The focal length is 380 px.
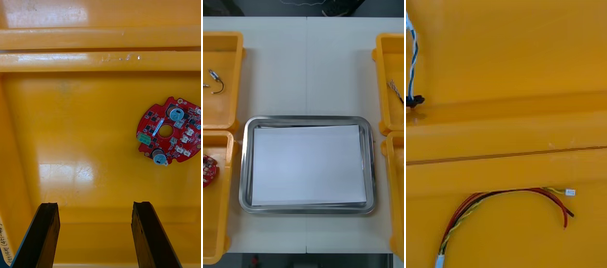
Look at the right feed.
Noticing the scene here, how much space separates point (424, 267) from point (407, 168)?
102 millimetres

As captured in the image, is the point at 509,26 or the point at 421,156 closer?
the point at 421,156

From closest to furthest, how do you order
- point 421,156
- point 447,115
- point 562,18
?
1. point 421,156
2. point 447,115
3. point 562,18

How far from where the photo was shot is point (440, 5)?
218 millimetres

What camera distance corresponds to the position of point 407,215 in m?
0.23

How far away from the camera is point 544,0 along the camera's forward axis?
0.714 ft

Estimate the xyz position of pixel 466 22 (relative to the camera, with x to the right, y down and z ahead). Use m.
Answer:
(-0.022, -0.059, 0.219)

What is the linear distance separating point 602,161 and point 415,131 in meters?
0.08

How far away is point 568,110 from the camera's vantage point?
0.574ft

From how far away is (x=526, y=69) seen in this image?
222 mm

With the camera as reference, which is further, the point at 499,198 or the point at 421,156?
the point at 499,198

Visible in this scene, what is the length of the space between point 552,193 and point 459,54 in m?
0.10

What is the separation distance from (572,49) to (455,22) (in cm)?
6.6

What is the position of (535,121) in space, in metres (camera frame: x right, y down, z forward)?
(0.012, -0.005, 0.164)

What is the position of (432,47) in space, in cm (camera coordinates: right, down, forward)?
(-4.1, -4.7, 22.1)

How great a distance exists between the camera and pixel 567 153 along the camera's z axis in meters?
0.17

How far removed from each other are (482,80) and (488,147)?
6.8 cm

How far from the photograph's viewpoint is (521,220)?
23.4 cm

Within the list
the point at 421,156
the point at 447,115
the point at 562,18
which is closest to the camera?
the point at 421,156

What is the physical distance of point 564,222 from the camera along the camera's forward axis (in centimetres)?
23.4

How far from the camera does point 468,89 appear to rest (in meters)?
0.22

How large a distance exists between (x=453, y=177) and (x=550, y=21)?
0.11 meters
